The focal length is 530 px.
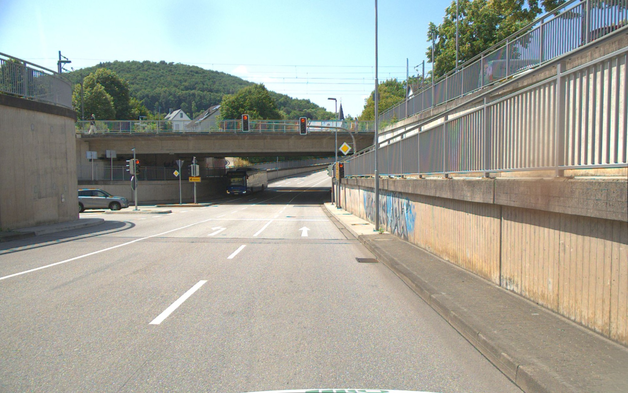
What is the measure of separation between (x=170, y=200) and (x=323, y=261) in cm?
4524

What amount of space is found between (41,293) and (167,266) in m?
3.17

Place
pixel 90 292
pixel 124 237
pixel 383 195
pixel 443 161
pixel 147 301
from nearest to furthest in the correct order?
pixel 147 301, pixel 90 292, pixel 443 161, pixel 124 237, pixel 383 195

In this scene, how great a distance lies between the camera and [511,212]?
7.31 meters

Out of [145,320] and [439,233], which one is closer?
[145,320]

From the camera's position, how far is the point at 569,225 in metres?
5.72

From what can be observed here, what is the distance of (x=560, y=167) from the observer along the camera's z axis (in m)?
5.99

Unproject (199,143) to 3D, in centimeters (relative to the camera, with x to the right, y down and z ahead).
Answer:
(-1195, -472, 5253)

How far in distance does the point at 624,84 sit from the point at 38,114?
1993 centimetres

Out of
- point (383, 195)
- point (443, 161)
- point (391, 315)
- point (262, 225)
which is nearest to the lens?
point (391, 315)

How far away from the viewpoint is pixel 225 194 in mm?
67106

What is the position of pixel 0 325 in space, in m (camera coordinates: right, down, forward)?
(-3.58, 1.41, 5.94)

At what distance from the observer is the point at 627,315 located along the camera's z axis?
4699mm

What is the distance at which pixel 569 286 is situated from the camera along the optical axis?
18.8 ft

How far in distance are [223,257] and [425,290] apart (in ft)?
19.5

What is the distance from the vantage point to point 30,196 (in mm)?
18976

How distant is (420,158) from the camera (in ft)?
43.3

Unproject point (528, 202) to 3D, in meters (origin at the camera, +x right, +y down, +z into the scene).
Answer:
(2.58, 0.11, 6.50)

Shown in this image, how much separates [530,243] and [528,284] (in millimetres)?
512

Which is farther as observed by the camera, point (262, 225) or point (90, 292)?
point (262, 225)

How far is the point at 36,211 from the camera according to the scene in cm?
1933

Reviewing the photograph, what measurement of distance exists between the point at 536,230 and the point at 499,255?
4.25 ft

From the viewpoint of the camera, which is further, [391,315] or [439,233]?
[439,233]
